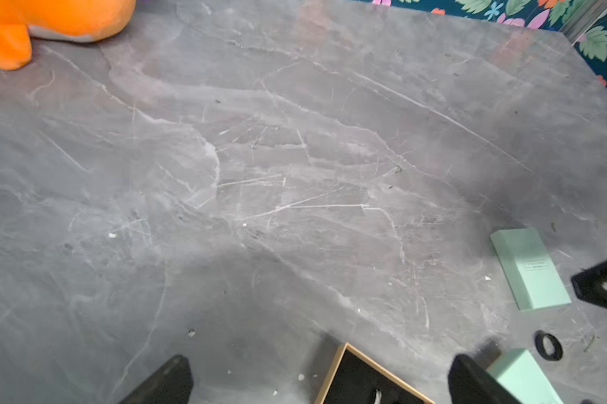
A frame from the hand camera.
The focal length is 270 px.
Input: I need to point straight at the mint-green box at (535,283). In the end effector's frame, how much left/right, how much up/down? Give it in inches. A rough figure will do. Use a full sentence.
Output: The in-plane displacement from the gripper axis to the mint-green box at (535,283) amounts to 8 in to the right and 4 in down.
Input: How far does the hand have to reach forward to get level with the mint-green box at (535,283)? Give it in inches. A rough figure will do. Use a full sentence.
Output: The forward distance from the fingertips along the gripper's axis to the mint-green box at (535,283) is 6 in.
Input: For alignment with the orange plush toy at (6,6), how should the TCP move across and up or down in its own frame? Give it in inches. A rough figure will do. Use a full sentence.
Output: The sideways and vertical offset from the gripper's axis to the orange plush toy at (6,6) is 12 in to the left and 5 in up.
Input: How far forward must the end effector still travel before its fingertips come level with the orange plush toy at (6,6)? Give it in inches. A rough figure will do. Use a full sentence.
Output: The forward distance from the fingertips along the gripper's axis to the orange plush toy at (6,6) is 10 in.
